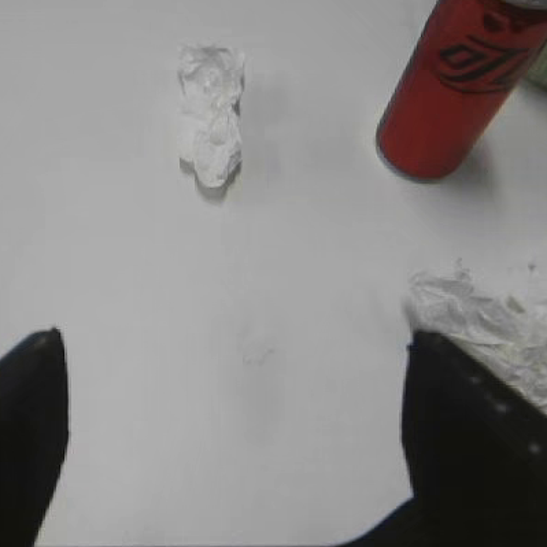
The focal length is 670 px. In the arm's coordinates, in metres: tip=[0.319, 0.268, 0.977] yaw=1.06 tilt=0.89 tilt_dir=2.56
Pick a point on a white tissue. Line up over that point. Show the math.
White tissue: at (210, 69)
Going straight down, the gripper lands at: (181, 507)
Offset right in the image ≈ 0.008 m
Offset up in the image ≈ 0.248 m
Image right, in the arm's axes = (cos(yaw), sin(yaw)) = (cos(1.06), sin(1.06)) = (0.489, 0.872)
Image up, in the arm's axes = (-sin(yaw), cos(yaw)) = (-0.872, 0.489)
Move = offset right × image right + offset up × image up = 0.008 × (0.489, 0.872) + 0.248 × (-0.872, 0.489) = (-0.212, 0.128) m
Goal = tip + move = (0.319, 0.268) + (-0.212, 0.128) = (0.107, 0.396) m
Distance to move = √((-0.212)² + 0.128²) = 0.248 m
Lined up already (within 0.02 m)? 0.248 ≥ 0.02, so no
